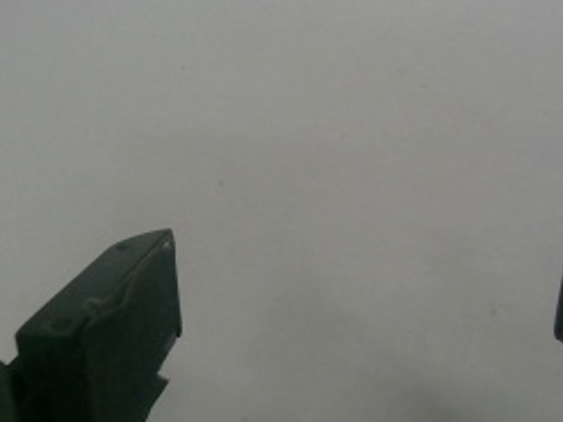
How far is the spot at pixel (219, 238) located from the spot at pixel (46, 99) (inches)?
3.3
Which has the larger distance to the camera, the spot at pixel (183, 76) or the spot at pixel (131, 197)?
spot at pixel (183, 76)
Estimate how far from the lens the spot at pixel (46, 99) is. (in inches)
7.1
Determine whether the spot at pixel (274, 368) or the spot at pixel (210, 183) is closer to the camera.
spot at pixel (274, 368)
